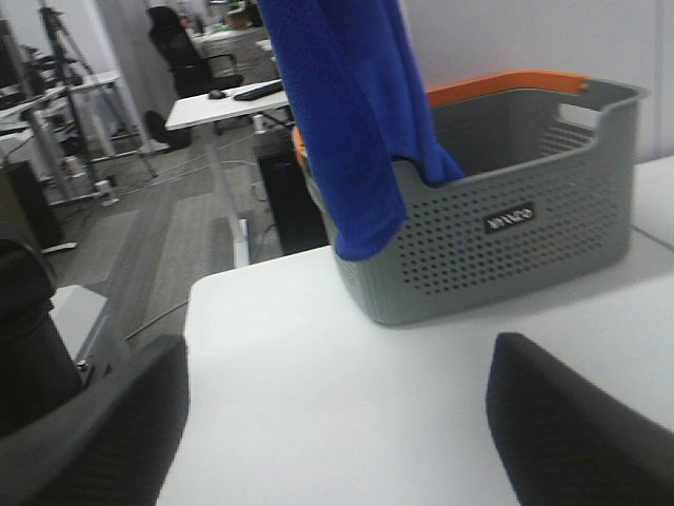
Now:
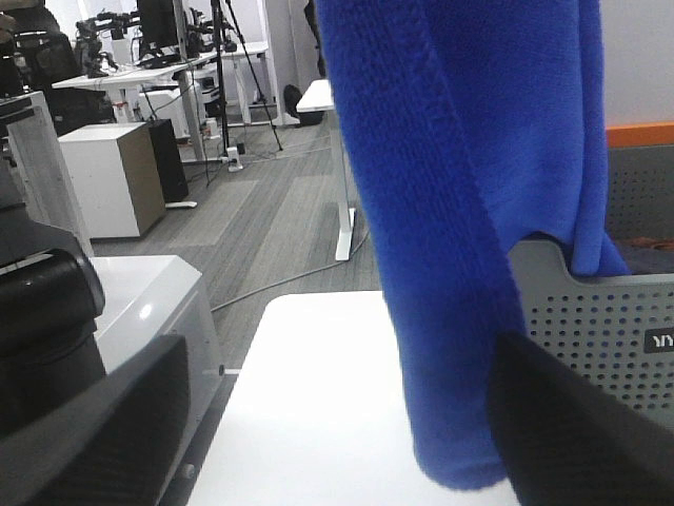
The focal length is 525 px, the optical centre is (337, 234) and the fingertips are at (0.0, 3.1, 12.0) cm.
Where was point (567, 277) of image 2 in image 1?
[422, 187]
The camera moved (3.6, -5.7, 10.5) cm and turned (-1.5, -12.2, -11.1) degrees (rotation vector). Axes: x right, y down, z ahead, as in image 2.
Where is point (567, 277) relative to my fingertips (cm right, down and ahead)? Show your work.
Match in image 1: (422, 187)
Lens distortion: small
With the camera's turn undone = (422, 187) rotated by (1.5, 12.2, 11.1) degrees = (552, 199)
Shift in y = 199 - 277 = -78 px
Pixels from centre = 199 - 234 = -35 px
Depth = (focal length * move down - pixels from centre * move ahead) / shift = (525 * (-5.7) - (-35) * 10.5) / (-78) = (-2992.5 - (-367.5)) / (-78) = -2625 / (-78) = 33.7 cm
Right of the camera = (x - centre x) * depth / focal length = (567 - 337) * 33.7 / 525 = 14.8 cm
Down from the camera = (y - centre y) * depth / focal length = (277 - 234) * 33.7 / 525 = 2.8 cm
From the fingertips = (right, down, depth) - fingertips = (14.8, 2.8, 33.7) - (0.0, 3.1, 12.0) = (14.8, -0.3, 21.7) cm
Between the fingers? no
